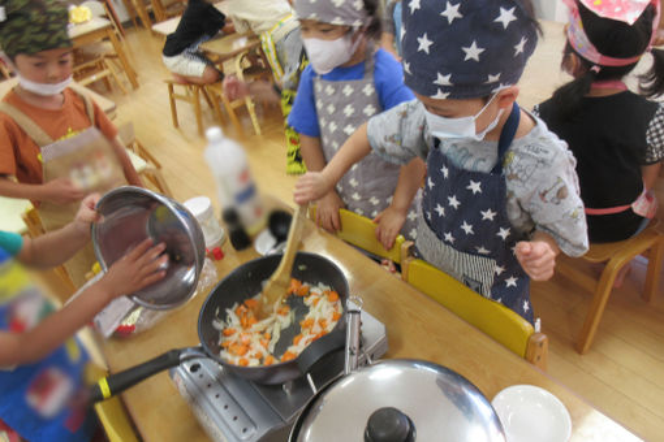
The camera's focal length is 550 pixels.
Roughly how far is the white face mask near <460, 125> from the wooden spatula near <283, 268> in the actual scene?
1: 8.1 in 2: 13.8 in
2
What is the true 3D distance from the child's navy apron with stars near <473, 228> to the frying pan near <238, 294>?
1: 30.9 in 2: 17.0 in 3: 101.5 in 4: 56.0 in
2
